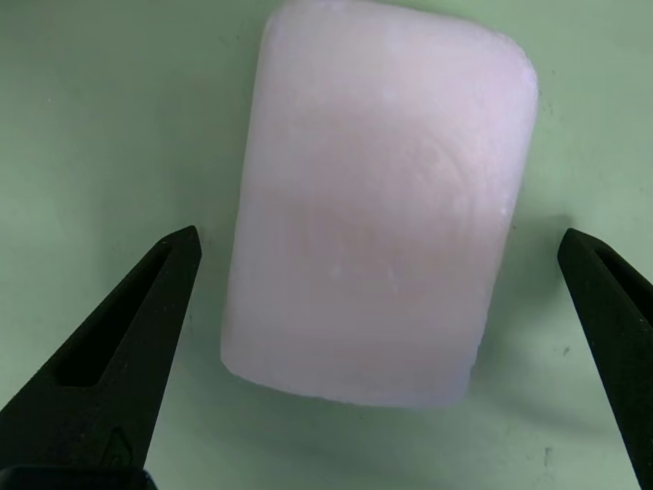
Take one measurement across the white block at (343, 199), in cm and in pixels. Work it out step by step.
Real size ≈ 6.2 cm
Edges: (241, 182), (509, 228)
Size in the image = √((509 − 241)² + (228 − 182)²) = 272 px
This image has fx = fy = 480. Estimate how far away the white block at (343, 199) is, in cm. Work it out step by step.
Distance = focal length × real size / size in the image = 480 × 6.2 / 272 = 10.9 cm
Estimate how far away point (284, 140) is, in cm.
10.3
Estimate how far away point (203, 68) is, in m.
0.129
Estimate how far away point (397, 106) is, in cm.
10.1
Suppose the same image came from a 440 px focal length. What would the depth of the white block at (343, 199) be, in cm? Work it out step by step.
Distance = focal length × real size / size in the image = 440 × 6.2 / 272 = 10.0 cm
